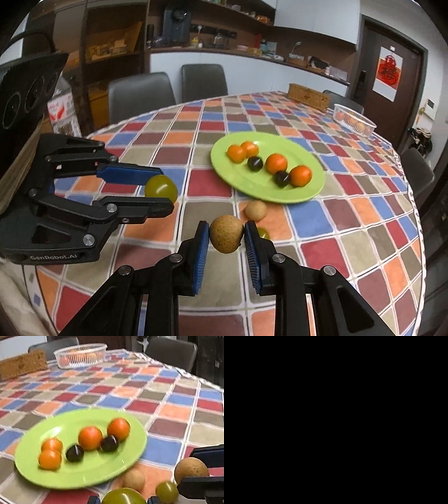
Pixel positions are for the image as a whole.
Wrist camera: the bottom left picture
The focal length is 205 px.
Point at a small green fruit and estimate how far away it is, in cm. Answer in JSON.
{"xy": [166, 492], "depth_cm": 22.6}
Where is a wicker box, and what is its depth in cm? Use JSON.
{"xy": [22, 364], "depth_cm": 83.6}
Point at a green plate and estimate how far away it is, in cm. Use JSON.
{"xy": [73, 477], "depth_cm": 26.5}
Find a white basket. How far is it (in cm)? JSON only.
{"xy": [80, 355], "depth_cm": 84.0}
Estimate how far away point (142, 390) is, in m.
0.545
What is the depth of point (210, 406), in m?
0.453
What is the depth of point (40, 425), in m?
0.375
